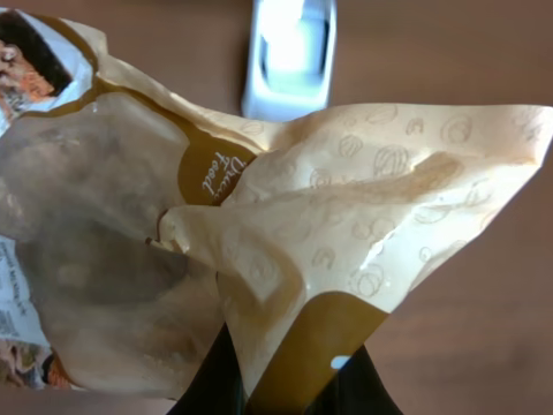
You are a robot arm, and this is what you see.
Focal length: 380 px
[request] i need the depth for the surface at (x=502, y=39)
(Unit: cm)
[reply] around 55cm
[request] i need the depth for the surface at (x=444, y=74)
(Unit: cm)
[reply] around 54cm
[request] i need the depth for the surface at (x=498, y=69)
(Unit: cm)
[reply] around 56cm
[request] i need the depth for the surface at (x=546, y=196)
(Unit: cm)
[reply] around 56cm
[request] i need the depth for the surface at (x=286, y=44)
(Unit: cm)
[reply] around 39cm
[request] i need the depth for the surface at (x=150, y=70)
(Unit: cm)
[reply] around 43cm
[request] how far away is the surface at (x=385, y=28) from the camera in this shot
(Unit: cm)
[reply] around 51cm
